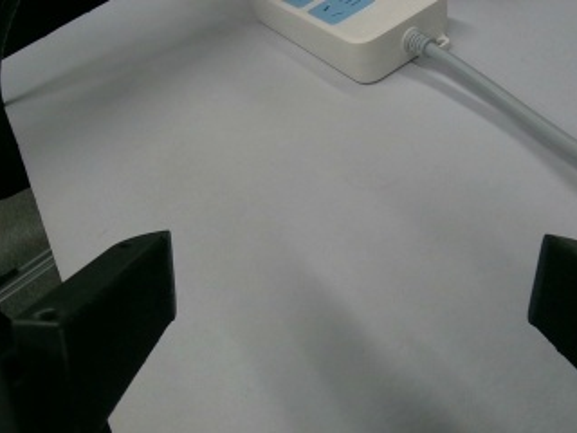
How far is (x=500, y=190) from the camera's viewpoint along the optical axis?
168 millimetres

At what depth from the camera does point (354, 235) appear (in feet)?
0.590

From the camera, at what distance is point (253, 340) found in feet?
0.547

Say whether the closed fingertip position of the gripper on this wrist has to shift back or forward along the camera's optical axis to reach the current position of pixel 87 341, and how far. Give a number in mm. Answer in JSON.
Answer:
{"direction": "back", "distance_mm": 48}

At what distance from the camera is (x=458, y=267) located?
0.507 ft

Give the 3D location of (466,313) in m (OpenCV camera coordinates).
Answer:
(0.067, 0.036, 0.143)

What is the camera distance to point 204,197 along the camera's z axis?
22.9 cm

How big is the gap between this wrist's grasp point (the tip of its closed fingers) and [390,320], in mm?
58

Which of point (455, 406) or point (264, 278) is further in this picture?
point (264, 278)

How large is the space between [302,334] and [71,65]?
39.2 cm

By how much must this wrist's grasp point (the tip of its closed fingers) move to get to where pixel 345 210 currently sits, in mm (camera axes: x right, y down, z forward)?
(13, -10, 79)

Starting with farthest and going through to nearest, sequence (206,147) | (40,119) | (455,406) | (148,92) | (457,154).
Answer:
(40,119), (148,92), (206,147), (457,154), (455,406)

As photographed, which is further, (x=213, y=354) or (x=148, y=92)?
(x=148, y=92)

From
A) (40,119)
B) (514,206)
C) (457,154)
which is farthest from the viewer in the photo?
(40,119)

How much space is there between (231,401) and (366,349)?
0.186 ft

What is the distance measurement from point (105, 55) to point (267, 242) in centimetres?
32.0

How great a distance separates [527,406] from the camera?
120mm

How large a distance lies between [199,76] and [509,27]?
22.2 cm

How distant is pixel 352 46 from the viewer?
222 mm

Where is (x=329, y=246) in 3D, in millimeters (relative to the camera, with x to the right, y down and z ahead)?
(19, 14, 182)

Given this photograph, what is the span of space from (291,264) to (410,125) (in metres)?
0.100

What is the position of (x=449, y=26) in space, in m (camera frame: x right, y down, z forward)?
(0.107, -0.125, 0.251)

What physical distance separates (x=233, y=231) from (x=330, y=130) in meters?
0.081

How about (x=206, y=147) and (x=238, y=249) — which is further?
(x=206, y=147)

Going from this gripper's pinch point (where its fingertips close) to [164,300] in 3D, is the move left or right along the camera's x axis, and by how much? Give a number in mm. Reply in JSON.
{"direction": "left", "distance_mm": 43}

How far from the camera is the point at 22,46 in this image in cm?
51.5

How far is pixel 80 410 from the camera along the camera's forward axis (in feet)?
0.204
